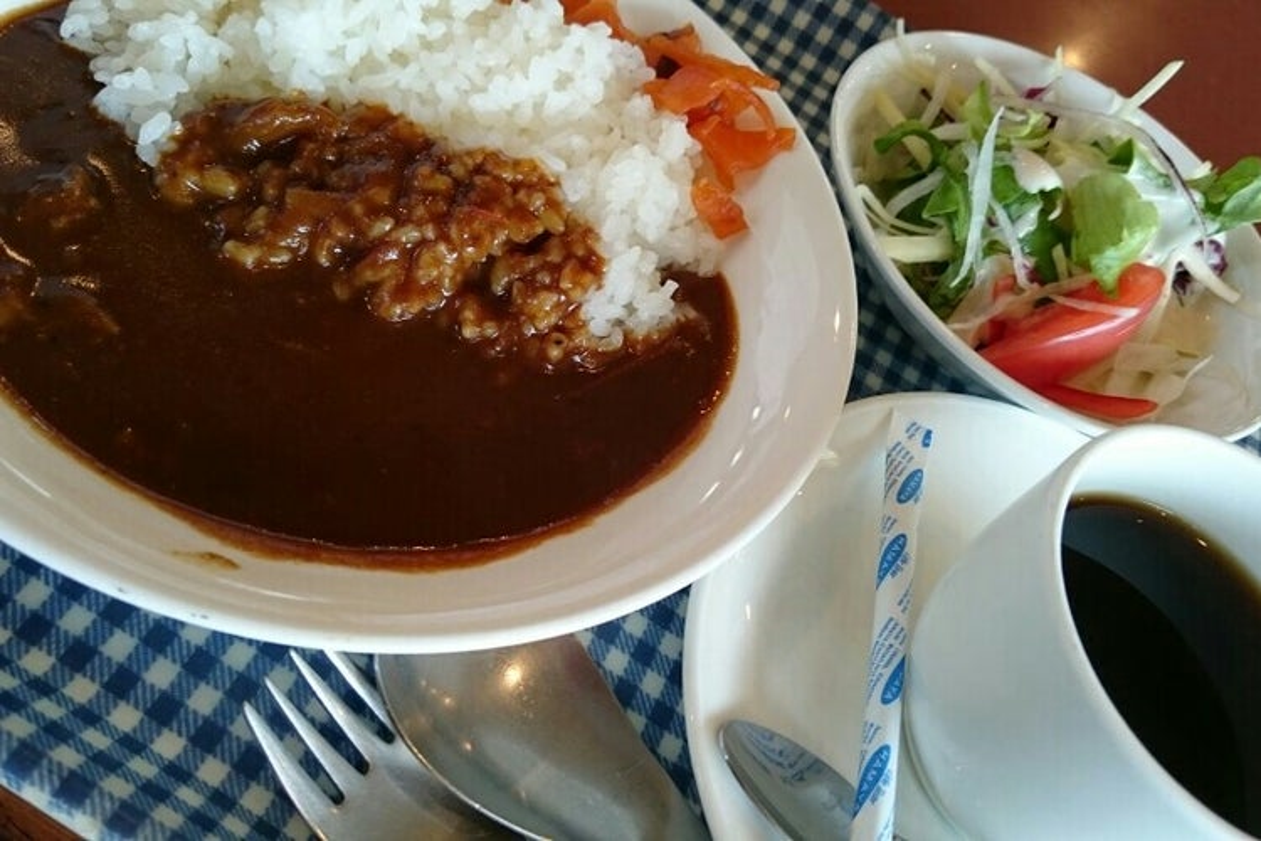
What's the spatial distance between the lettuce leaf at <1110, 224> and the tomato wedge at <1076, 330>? About 3.3 centimeters, straight-line.
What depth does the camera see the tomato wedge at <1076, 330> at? 46.5 centimeters or so.
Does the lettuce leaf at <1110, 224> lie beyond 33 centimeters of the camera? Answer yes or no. Yes.
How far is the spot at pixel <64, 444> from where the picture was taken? 36.4 centimeters.
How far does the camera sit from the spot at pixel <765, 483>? Somewhere near 37.9 centimeters.
